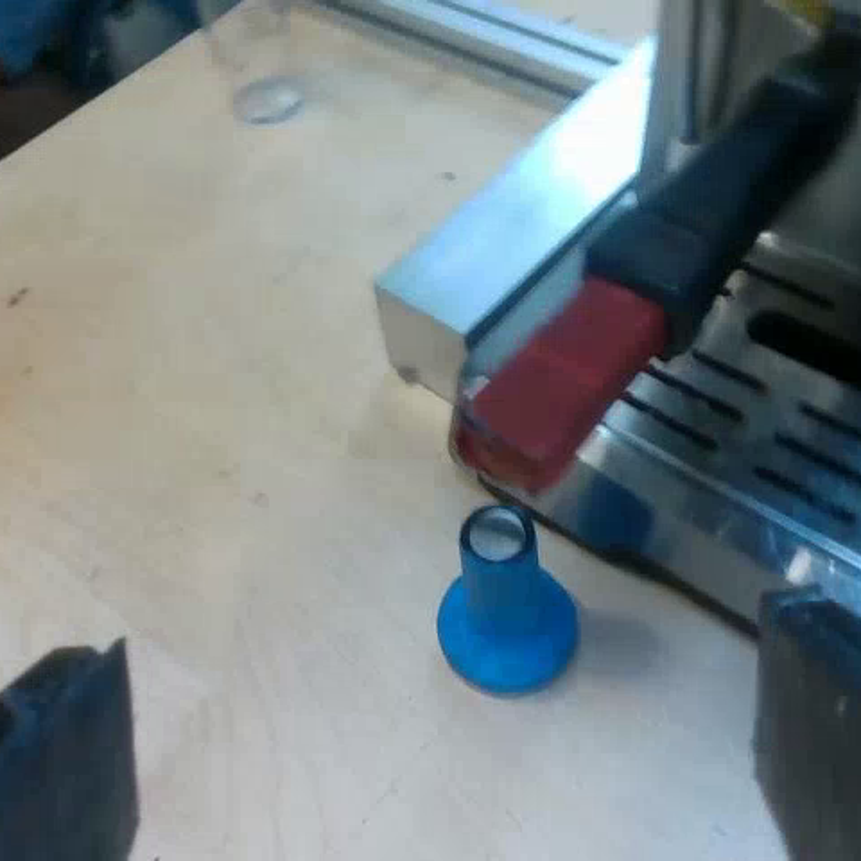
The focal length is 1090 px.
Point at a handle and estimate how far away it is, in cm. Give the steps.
Pixel: (729, 180)
Endpoints: (626, 212), (718, 291)
Span in the image = √((718 − 626)² + (291 − 212)²) = 121 px
Physical span ≈ 2.6 cm
Depth = focal length × physical span / span in the image = 1090 × 2.6 / 121 = 23.4 cm
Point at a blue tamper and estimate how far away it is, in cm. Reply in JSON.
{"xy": [504, 619], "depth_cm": 37.1}
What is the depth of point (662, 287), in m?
0.229
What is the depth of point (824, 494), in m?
0.360
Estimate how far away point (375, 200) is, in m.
0.562
